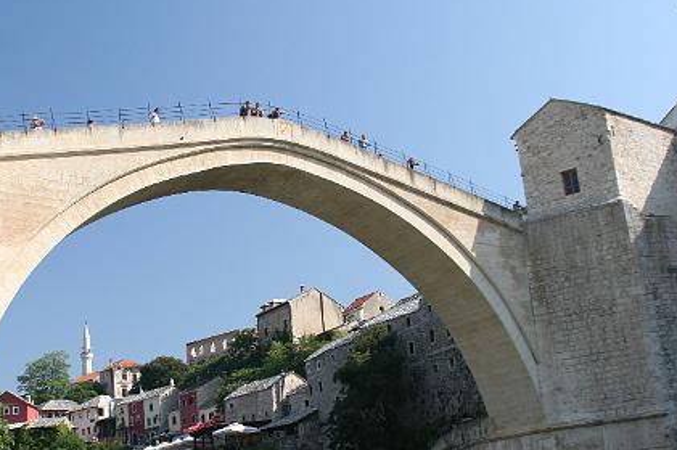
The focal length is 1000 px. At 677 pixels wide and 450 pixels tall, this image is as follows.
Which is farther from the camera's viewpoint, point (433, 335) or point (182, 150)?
point (433, 335)

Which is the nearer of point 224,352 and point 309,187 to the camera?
point 309,187

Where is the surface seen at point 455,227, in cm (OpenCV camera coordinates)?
(258, 5, 2232)

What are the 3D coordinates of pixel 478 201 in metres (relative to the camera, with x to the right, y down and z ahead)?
(3.13, -0.52, 22.70)

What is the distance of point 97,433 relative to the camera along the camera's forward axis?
6508 centimetres

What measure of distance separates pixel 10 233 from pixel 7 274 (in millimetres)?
658

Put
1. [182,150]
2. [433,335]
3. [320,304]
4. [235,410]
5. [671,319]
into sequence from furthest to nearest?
[320,304], [235,410], [433,335], [671,319], [182,150]

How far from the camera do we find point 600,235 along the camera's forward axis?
2191 centimetres

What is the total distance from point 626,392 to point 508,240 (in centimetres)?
421

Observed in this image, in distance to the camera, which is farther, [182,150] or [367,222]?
[367,222]

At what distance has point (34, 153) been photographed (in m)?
15.6

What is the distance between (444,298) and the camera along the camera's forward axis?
915 inches

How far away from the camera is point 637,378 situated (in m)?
20.7

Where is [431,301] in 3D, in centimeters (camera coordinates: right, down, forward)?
(217, 179, 2359)

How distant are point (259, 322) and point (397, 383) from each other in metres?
28.5

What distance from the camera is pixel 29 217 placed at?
1528 centimetres

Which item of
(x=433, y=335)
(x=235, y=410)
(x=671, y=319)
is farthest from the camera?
(x=235, y=410)

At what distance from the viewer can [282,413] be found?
1791 inches

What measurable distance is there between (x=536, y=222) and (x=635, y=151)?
8.77 ft

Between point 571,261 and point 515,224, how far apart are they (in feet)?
4.96

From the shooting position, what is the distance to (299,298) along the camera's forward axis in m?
58.3

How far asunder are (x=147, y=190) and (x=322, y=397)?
23.7m

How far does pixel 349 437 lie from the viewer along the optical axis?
32.5 meters
